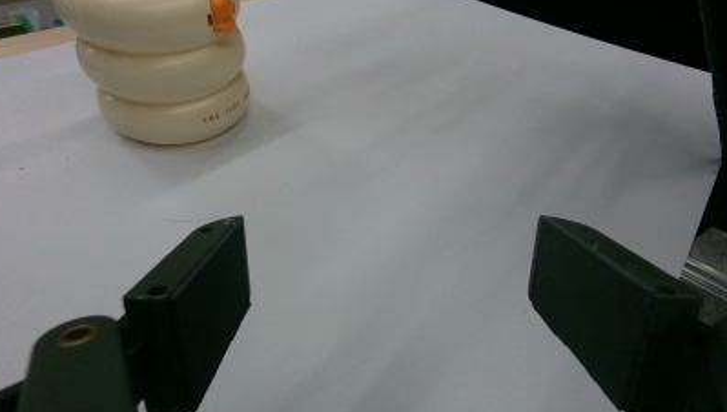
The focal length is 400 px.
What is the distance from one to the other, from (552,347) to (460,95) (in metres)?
0.238

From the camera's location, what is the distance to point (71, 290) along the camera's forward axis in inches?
7.30

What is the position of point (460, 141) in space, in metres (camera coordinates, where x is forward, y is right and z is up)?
(0.309, 0.075, 0.050)

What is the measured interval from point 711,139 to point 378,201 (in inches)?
12.52

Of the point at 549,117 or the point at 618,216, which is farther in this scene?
the point at 549,117

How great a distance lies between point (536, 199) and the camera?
0.270 m

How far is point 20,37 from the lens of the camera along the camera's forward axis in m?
0.383

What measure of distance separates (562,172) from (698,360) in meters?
0.254

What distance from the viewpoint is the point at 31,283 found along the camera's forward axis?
7.31 inches

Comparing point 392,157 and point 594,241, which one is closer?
point 594,241

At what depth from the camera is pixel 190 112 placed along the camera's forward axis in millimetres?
252

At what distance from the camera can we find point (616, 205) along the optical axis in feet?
0.902

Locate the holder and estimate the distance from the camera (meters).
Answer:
[168, 75], 0.231 meters

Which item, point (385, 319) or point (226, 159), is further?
point (226, 159)

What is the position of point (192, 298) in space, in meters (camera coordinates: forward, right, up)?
(0.070, -0.031, -0.017)

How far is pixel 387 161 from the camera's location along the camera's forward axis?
283 mm

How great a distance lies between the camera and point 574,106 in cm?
36.9

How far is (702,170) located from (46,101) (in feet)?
1.665
